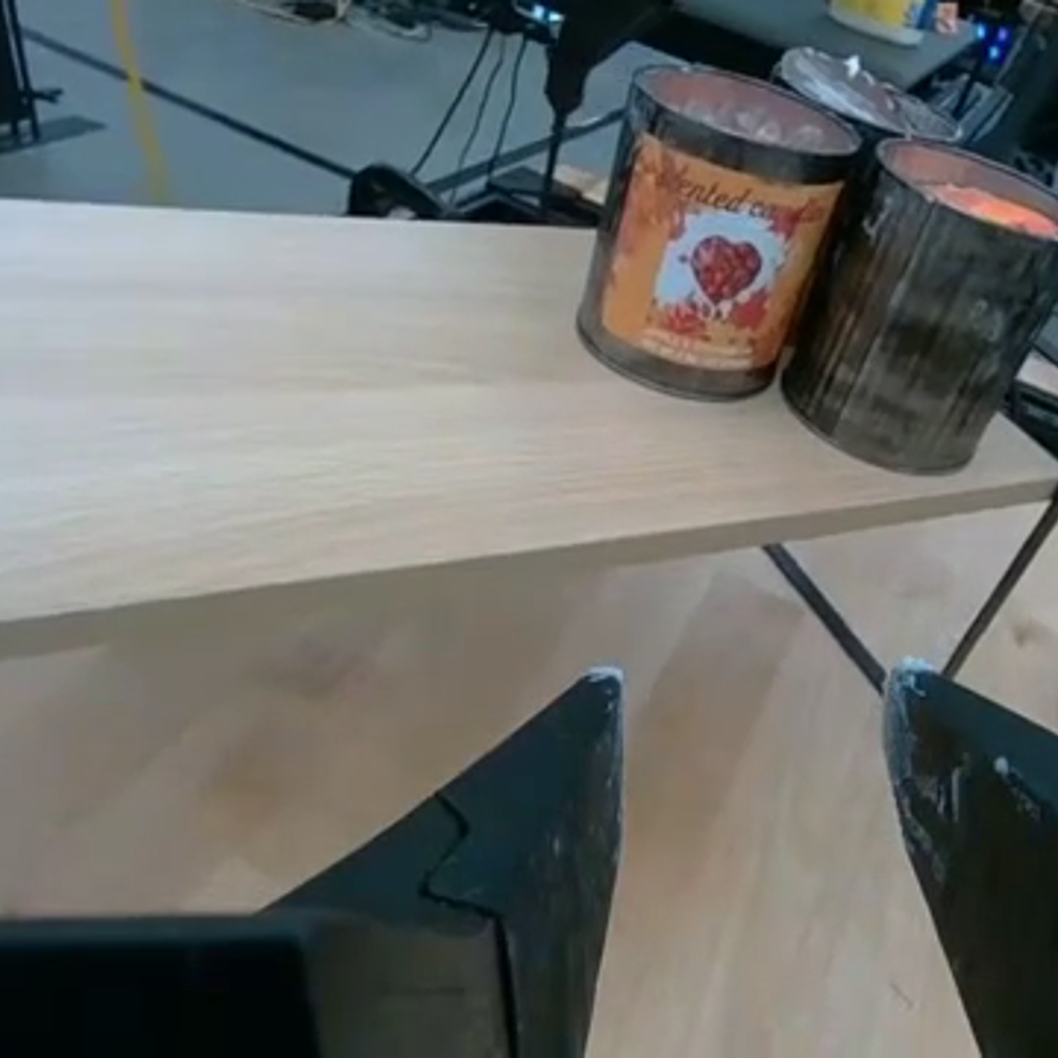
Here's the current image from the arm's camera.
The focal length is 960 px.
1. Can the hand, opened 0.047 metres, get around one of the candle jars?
no
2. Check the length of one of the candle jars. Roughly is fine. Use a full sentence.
The object referred to as one of the candle jars is roughly 0.11 metres long.
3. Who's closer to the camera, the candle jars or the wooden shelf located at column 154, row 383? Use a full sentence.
Of the candle jars and the wooden shelf, the lower depth value goes to the wooden shelf.
